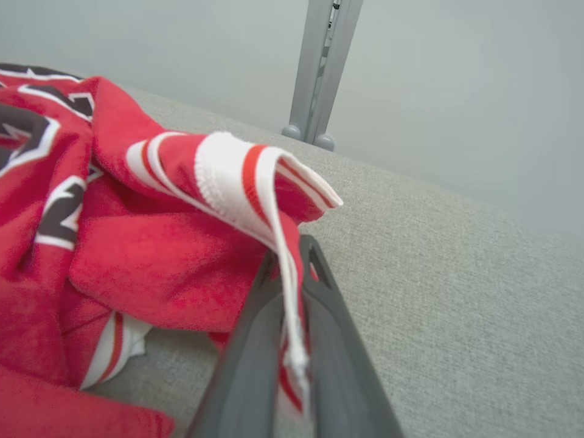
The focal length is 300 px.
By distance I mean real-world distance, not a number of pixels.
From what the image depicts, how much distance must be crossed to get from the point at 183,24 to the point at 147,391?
1.976ft

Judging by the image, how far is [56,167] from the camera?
0.097 meters

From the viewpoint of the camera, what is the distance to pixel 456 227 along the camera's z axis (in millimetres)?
243

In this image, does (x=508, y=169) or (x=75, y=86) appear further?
(x=508, y=169)

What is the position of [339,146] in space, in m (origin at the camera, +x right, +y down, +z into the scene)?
(0.094, -0.142, 0.595)

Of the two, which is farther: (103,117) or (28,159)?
(103,117)

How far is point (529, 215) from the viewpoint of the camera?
0.567 metres

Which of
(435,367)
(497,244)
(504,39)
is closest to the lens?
(435,367)

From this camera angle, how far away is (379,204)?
9.56 inches

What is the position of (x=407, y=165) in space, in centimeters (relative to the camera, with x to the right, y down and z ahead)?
(22.1, -10.2, 57.8)

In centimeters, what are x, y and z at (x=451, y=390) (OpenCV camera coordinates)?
(7.7, 8.2, 14.4)

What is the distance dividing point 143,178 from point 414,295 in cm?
15.8

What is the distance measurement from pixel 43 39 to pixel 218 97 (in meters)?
0.435

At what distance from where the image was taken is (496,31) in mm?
413

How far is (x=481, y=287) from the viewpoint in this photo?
0.644ft

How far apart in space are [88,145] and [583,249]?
372 mm

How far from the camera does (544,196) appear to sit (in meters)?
0.538

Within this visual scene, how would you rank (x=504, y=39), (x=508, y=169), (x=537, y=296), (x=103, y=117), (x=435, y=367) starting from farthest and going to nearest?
(x=508, y=169), (x=504, y=39), (x=537, y=296), (x=435, y=367), (x=103, y=117)

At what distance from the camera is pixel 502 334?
0.173 meters

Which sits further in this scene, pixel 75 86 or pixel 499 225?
pixel 499 225

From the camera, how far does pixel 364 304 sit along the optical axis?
167 mm

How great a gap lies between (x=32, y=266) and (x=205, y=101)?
597 mm

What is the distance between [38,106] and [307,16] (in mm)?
470
